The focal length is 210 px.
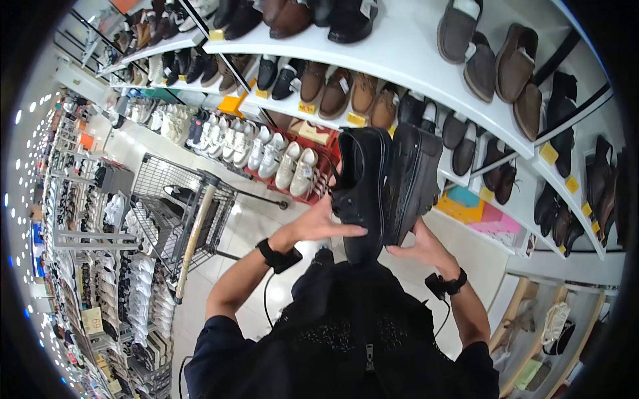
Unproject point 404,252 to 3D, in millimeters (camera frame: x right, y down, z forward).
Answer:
(168, 105, 366)

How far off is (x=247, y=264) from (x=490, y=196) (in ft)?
3.22

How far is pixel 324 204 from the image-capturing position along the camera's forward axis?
37.7 cm

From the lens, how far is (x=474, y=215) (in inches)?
43.05

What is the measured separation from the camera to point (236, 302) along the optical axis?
350 millimetres

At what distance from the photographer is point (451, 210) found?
118.5cm

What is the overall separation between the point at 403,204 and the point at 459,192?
865 millimetres

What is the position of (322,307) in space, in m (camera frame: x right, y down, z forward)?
(0.005, 0.182, 0.311)

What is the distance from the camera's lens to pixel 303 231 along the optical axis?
37.4 cm

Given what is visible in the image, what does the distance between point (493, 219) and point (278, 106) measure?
151.3cm

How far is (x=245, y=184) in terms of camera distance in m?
1.55

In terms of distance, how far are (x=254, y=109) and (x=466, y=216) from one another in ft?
5.16

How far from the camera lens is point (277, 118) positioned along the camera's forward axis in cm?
137.7

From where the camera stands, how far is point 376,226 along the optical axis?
0.38 meters

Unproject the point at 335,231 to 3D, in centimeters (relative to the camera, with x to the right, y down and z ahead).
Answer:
(2.8, 5.7, 35.7)

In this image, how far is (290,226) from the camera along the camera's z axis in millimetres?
386

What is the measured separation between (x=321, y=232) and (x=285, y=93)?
0.74m

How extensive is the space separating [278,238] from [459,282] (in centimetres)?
38.1
